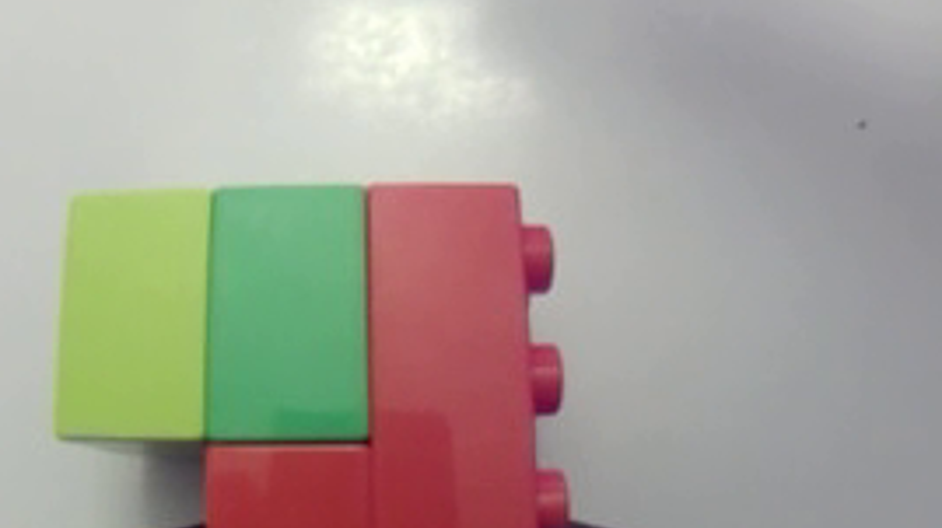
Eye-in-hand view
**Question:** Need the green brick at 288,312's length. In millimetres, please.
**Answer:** 27 millimetres

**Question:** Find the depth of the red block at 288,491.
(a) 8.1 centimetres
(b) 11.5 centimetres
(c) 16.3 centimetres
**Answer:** (a) 8.1 centimetres

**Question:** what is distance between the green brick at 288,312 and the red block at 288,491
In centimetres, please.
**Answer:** 1.9 centimetres

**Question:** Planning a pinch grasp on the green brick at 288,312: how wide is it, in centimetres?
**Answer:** 1.7 centimetres

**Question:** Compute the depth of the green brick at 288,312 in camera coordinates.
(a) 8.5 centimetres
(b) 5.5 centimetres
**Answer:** (a) 8.5 centimetres

